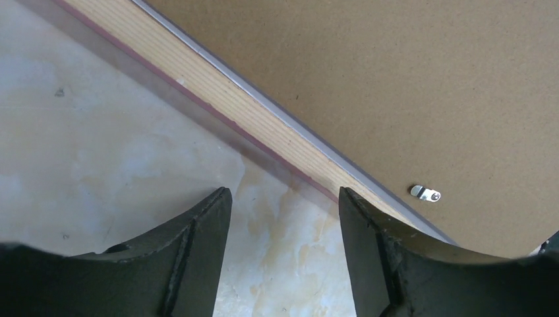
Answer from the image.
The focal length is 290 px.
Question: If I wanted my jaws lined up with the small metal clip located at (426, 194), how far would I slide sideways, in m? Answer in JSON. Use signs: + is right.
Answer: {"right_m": 0.097}

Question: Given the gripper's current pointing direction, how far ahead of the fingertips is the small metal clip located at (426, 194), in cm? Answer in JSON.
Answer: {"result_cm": 2.5}

